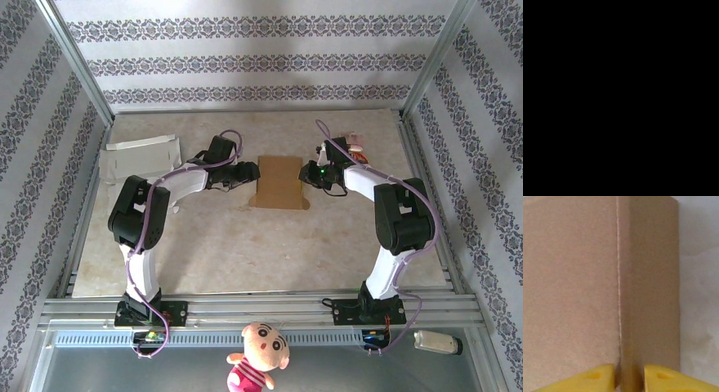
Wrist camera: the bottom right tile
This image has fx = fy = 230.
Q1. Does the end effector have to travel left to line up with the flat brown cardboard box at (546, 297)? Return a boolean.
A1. true

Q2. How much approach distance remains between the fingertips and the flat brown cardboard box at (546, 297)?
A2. around 3.1cm

